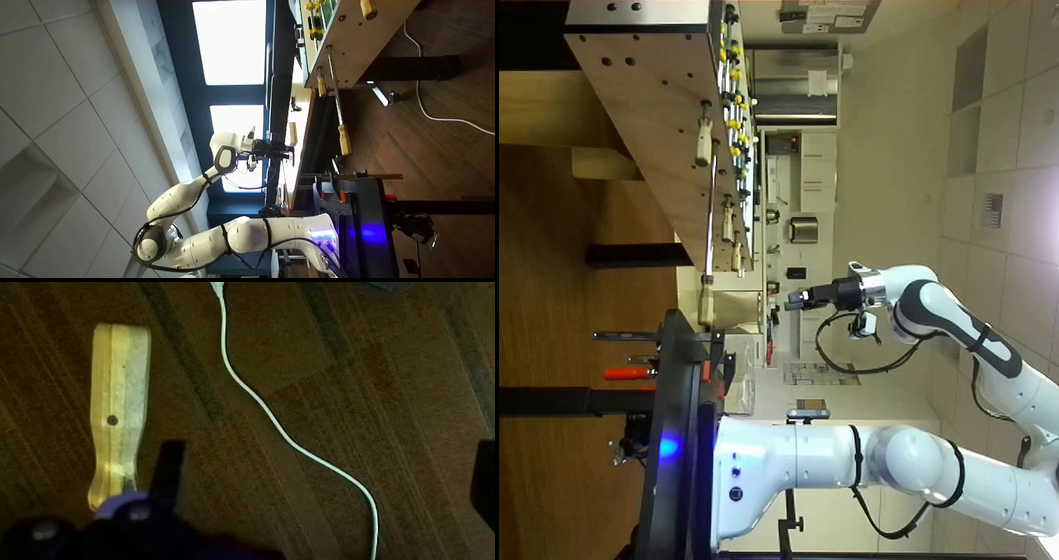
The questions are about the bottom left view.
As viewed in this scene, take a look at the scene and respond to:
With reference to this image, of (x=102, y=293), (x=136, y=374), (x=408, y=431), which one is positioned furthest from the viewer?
(x=408, y=431)

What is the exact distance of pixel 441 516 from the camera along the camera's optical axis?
1377 millimetres

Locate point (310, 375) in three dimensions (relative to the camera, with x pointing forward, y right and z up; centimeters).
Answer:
(124.6, 14.8, 10.8)

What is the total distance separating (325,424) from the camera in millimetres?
1278

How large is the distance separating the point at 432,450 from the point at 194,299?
69.2 centimetres

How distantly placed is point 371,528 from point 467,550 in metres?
0.273

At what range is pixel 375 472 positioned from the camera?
132.5 cm

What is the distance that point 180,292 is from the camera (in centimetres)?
115.8

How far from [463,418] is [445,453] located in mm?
98

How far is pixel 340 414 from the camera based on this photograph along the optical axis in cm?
127.8

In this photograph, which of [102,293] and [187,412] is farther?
[187,412]

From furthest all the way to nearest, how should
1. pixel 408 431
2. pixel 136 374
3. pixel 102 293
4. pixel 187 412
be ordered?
pixel 408 431
pixel 187 412
pixel 102 293
pixel 136 374

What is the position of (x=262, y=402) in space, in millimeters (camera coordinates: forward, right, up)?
(1241, 35, 45)

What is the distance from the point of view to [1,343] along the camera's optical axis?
112.3cm

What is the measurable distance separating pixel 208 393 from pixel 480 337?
66.6 centimetres

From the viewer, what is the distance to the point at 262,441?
1262mm

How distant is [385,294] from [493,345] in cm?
30.4

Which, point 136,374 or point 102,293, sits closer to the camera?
point 136,374

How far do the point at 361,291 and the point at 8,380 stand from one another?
2.677ft

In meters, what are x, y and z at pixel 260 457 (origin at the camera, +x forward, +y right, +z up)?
(1.270, 0.030, -0.087)

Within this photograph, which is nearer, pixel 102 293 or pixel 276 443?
pixel 102 293

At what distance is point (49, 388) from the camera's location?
115.9 centimetres

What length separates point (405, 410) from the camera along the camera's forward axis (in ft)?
4.263
